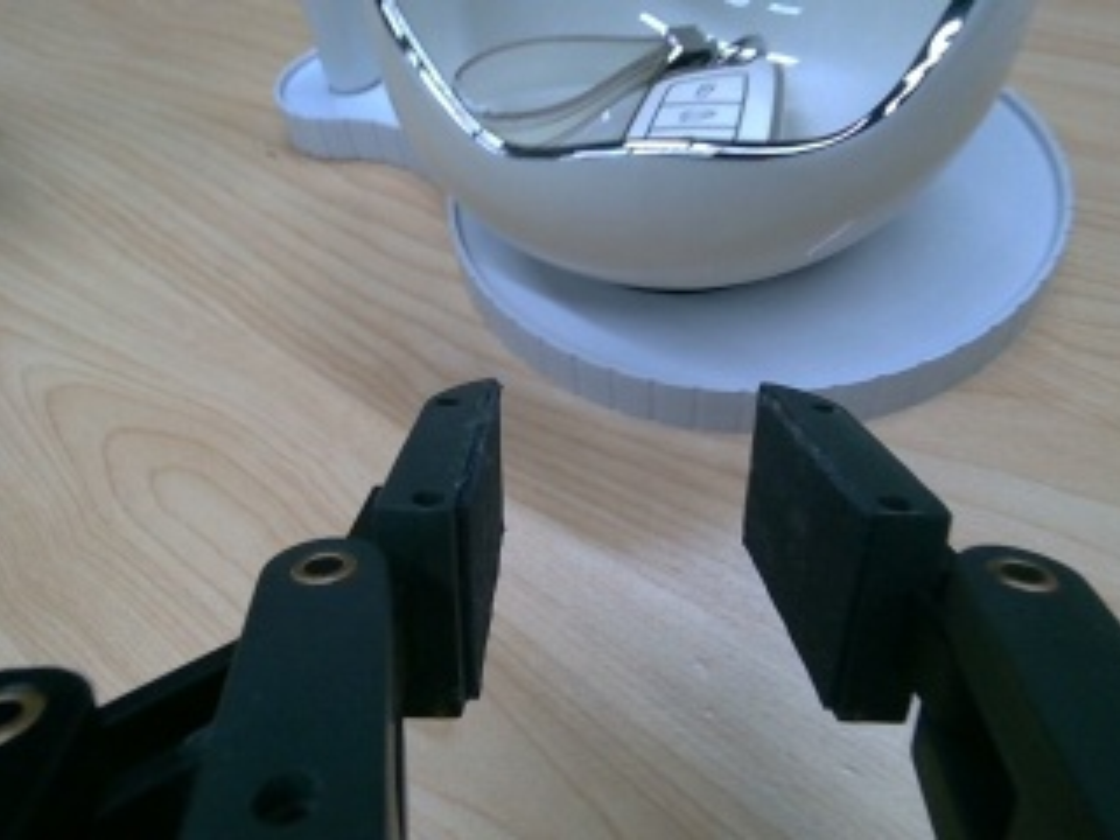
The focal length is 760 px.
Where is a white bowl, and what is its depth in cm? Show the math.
Pixel: (666, 211)
Endpoints: (414, 145), (960, 145)
Size in pixels = 960 - 414 = 546 px
Physical size ~ 10.6 cm
Depth = focal length * physical size / size in pixels = 760 * 10.6 / 546 = 14.8 cm
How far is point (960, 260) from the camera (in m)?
0.18
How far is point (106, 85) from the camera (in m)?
0.32
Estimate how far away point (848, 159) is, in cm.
13.0
